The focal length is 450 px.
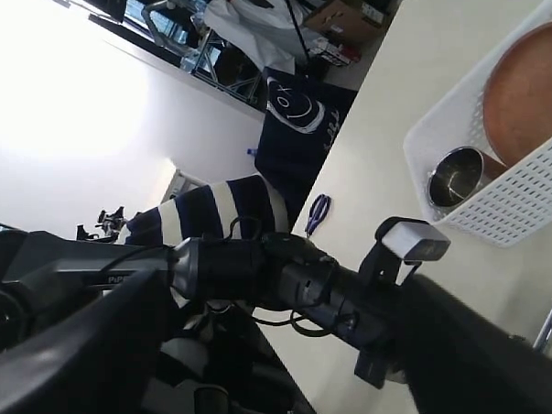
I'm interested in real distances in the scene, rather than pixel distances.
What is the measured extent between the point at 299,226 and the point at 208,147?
240.4 cm

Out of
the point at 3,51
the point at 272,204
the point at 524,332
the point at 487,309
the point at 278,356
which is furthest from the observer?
the point at 3,51

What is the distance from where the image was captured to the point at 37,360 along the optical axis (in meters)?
0.072

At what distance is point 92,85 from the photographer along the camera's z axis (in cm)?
293.2

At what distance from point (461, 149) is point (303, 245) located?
0.181 m

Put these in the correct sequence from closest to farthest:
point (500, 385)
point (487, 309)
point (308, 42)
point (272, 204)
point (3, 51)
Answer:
point (500, 385) → point (487, 309) → point (272, 204) → point (3, 51) → point (308, 42)

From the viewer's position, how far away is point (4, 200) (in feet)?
8.684

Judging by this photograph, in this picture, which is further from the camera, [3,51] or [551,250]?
[3,51]

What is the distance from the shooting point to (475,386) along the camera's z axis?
8.2 centimetres

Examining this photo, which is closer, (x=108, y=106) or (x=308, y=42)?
(x=108, y=106)

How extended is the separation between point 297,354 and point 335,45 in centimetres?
290.2

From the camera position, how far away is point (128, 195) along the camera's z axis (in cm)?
291.8

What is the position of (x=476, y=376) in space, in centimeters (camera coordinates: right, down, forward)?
(3.5, 3.0, 8.2)

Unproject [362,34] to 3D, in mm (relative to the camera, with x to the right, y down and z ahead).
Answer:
(582, -1168, 3030)

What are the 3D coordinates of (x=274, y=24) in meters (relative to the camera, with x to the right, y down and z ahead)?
(-0.014, -1.365, 3.335)

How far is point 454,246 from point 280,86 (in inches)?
35.21

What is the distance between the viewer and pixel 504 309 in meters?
0.434

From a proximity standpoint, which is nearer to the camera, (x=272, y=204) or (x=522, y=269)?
(x=522, y=269)

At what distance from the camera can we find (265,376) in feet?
4.968

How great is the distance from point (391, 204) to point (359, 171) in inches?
5.33

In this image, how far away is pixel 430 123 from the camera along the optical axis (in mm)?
512

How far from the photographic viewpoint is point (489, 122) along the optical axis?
0.477 m

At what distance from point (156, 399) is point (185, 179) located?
8.096 ft
